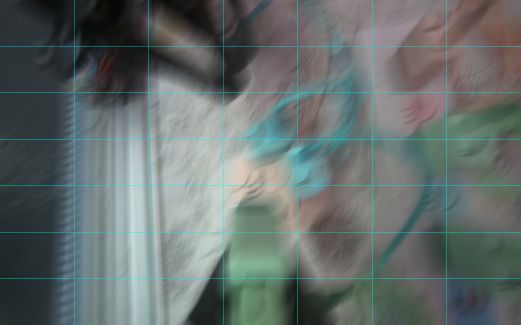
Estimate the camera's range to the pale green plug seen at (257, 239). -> It's about 7.6 cm away.
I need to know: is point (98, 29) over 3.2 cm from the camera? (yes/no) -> Yes.
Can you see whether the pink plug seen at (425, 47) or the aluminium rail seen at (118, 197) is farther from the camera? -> I think the aluminium rail.
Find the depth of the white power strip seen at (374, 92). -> 19.8 cm or so.
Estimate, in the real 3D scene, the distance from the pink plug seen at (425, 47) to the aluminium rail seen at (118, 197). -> Looks like 36.5 cm.
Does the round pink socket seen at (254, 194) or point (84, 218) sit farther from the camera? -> It's point (84, 218).
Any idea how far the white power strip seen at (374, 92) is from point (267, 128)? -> approx 13.3 cm
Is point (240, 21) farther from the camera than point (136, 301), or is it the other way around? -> Point (136, 301), I'd say.
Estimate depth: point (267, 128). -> It's roughly 15.7 cm from the lens.
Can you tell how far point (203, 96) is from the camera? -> About 25.3 cm from the camera.
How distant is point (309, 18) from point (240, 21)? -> About 18.1 cm.
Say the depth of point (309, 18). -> 25.5 cm.
